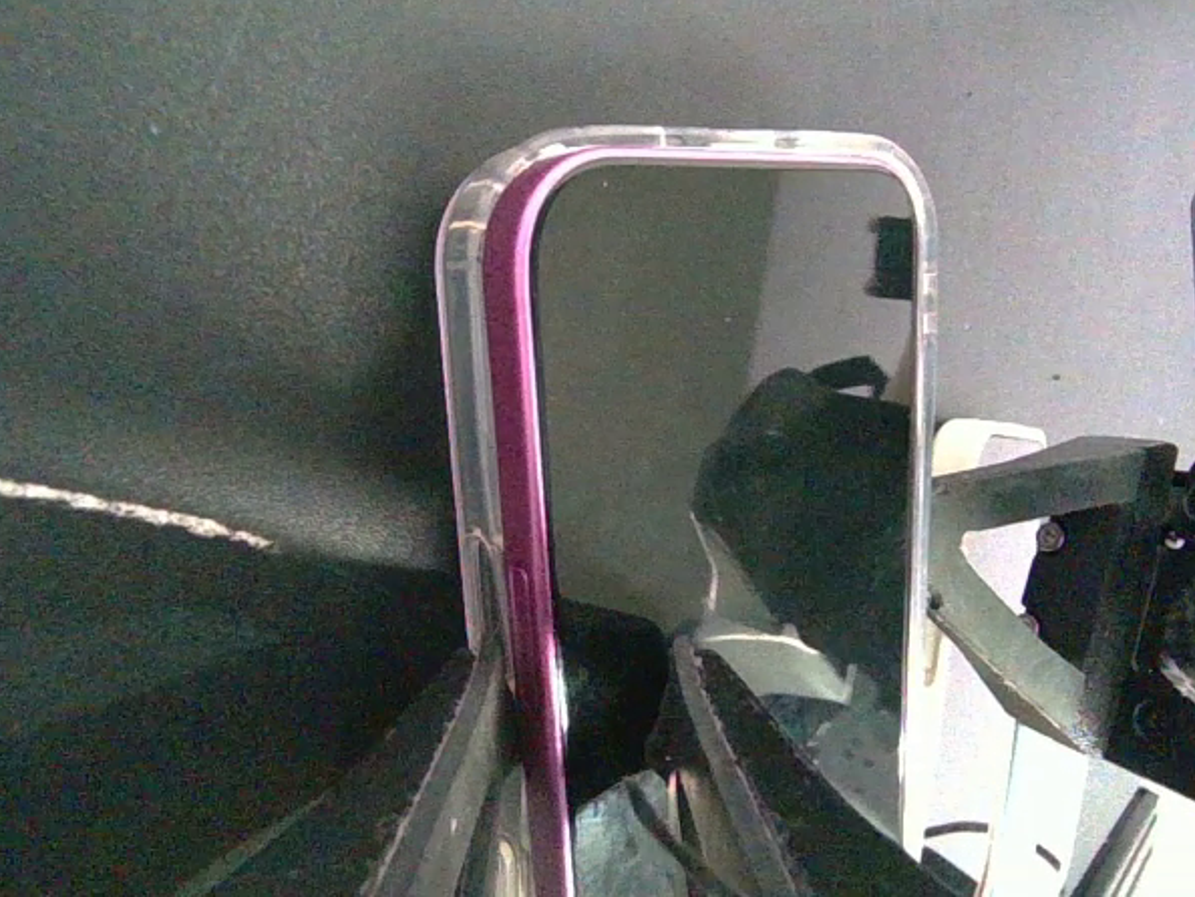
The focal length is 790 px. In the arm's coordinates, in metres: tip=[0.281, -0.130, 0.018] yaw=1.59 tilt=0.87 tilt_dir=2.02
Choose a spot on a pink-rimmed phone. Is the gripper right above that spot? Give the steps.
Pink-rimmed phone: pixel (493, 214)
Spot straight below the gripper: (585, 693)
Error right in the picture: about -0.009 m
Error up in the picture: about 0.056 m
Picture right, in the arm's axes = (cos(yaw), sin(yaw)) = (cos(1.59), sin(1.59)) = (-0.019, 1.000)
Picture up, in the arm's axes = (-sin(yaw), cos(yaw)) = (-1.000, -0.019)
Move = error right * picture right + error up * picture up = -0.009 * (-0.019, 1.000) + 0.056 * (-1.000, -0.019) = (-0.056, -0.010) m
New position = tip + move = (0.281, -0.130) + (-0.056, -0.010) = (0.225, -0.140) m
Length of the move = sqrt((-0.056)^2 + (-0.010)^2) = 0.057 m
Lined up (within 0.02 m)? 0.057 >= 0.02, so no
